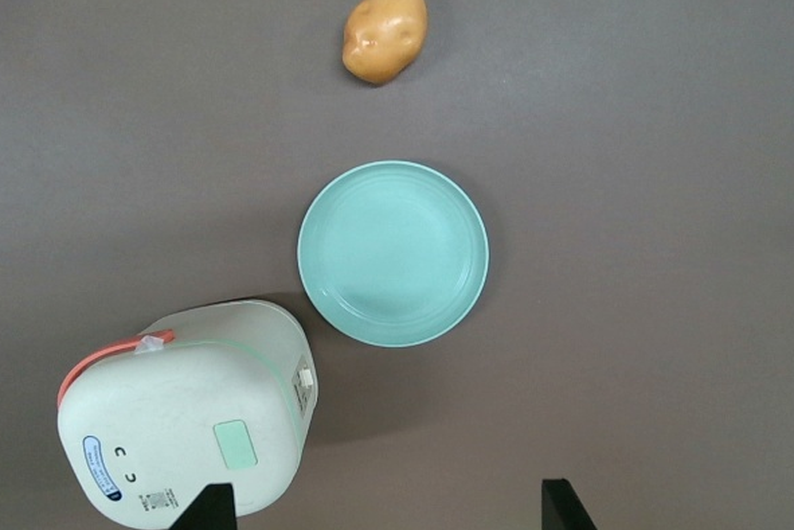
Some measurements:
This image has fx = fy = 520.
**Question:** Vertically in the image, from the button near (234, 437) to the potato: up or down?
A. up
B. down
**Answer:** A

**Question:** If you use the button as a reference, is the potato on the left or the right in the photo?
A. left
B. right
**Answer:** B

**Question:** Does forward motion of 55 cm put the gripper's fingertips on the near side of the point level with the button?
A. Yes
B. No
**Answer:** B

